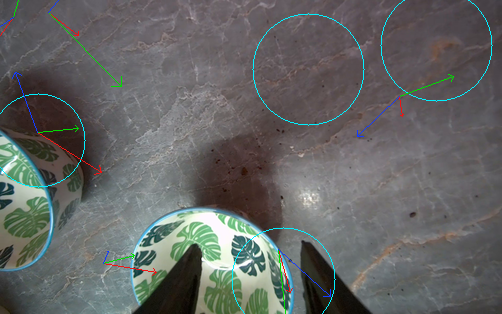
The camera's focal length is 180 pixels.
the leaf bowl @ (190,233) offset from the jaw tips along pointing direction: 6 cm
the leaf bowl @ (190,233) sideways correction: 6 cm to the left
